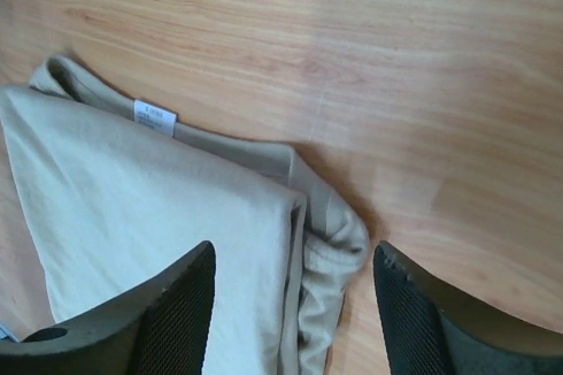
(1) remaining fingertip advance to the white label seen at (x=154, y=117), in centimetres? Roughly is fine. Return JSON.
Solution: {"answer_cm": 10}
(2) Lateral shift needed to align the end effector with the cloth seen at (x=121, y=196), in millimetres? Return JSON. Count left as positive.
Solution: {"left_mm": 91}
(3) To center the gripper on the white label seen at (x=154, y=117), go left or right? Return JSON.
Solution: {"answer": "left"}
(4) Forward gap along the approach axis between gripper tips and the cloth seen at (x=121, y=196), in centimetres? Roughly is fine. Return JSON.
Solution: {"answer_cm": 7}
